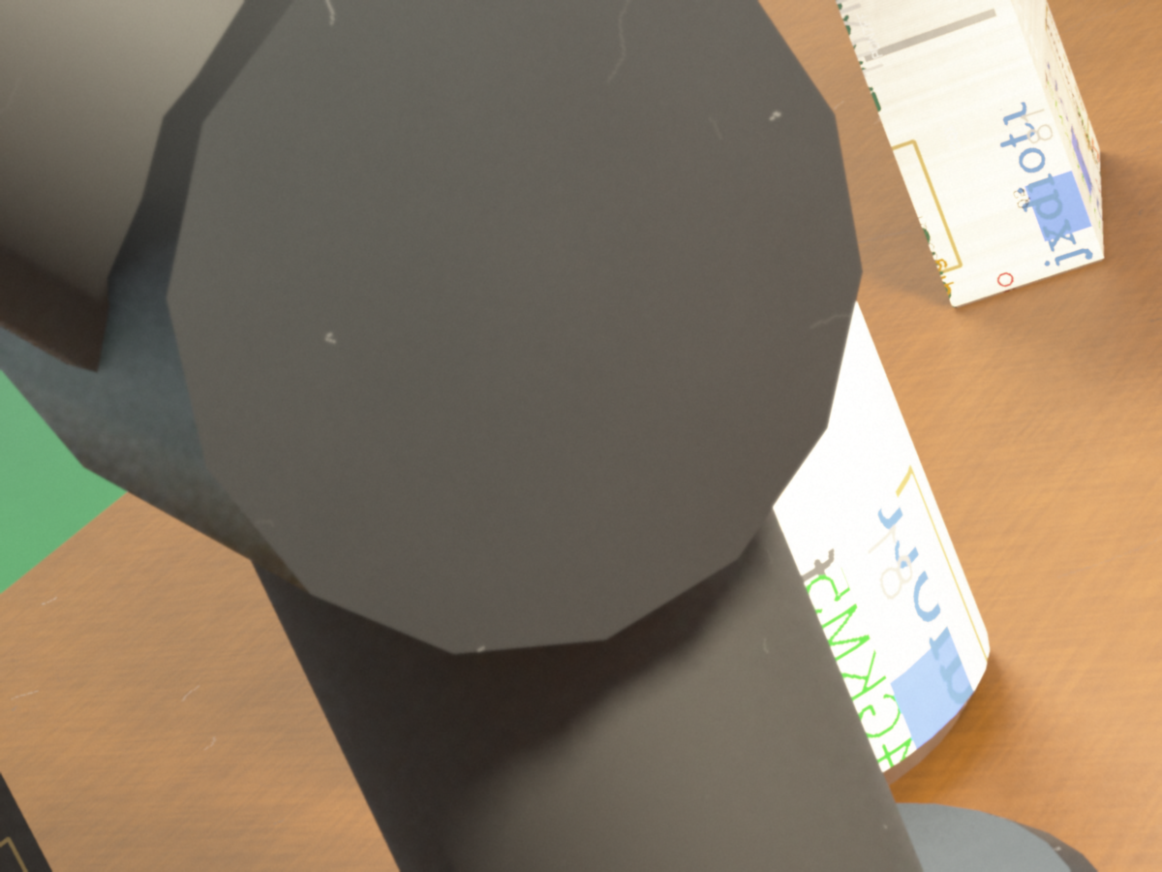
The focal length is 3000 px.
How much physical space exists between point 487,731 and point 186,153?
0.269 ft

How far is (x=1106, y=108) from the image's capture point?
32.19 inches

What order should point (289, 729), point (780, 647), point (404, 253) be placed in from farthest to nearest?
1. point (289, 729)
2. point (780, 647)
3. point (404, 253)

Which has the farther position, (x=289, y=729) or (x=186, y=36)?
(x=289, y=729)

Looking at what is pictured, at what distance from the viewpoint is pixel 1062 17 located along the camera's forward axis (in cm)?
91.9

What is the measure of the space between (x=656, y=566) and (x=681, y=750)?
0.03 metres

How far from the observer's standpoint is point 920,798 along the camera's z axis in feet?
1.66

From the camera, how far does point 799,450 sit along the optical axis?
33.9 cm

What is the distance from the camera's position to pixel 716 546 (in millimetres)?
336

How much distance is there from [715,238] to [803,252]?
0.037ft

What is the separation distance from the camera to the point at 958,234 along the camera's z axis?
71.1cm

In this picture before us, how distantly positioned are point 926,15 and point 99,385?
0.39m

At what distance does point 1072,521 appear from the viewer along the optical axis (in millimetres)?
583

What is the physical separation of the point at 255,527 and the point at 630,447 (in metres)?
0.04

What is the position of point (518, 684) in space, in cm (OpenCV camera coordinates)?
(-0.7, 2.9, 34.8)

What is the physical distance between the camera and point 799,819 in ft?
1.19

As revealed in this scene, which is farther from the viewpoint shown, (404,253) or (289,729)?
(289,729)

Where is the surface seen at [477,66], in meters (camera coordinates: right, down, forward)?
(-0.011, -0.039, 0.316)

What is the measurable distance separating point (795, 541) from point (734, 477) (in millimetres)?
158

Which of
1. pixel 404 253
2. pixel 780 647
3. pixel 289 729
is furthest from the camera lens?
pixel 289 729

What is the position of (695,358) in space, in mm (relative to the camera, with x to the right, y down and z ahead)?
(13, -9, 332)

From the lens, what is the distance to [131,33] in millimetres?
313
